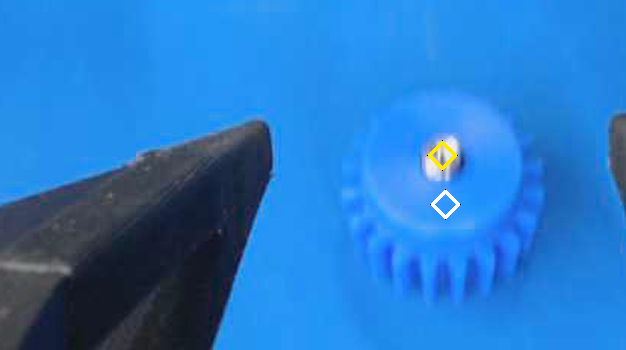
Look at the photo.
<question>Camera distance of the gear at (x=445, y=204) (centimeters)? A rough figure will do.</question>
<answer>29 cm.</answer>
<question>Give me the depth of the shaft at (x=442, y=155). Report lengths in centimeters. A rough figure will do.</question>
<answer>29 cm.</answer>
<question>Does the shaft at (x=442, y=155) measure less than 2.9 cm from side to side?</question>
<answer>Yes.</answer>
